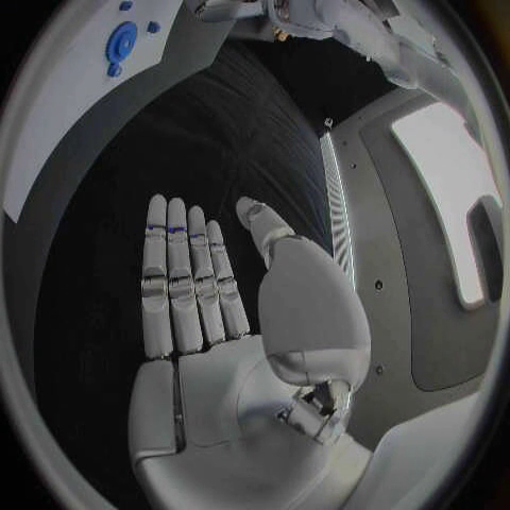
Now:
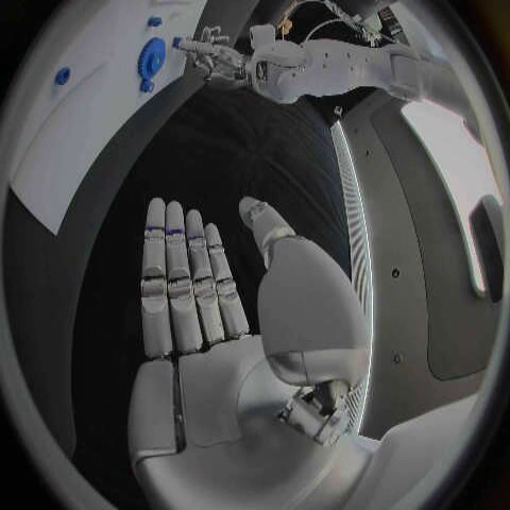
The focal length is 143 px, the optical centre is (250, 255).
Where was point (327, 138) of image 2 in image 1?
[315, 148]
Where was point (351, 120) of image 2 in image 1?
[340, 133]
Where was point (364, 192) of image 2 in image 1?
[350, 204]
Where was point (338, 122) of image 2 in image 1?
[327, 134]
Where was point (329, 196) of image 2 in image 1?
[314, 204]
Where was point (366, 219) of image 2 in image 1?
[350, 230]
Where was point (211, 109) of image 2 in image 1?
[198, 106]
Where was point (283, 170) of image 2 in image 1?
[267, 174]
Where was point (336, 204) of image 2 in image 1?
[321, 214]
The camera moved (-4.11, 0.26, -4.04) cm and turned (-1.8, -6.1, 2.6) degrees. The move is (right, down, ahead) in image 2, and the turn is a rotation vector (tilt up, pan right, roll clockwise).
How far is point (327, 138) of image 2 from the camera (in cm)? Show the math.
Same point in image 1: (315, 148)
Lens distortion: too large to triangulate
Depth: about 176.8 cm
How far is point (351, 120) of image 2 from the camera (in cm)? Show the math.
Same point in image 1: (340, 133)
Lens distortion: too large to triangulate
Depth: about 174.3 cm
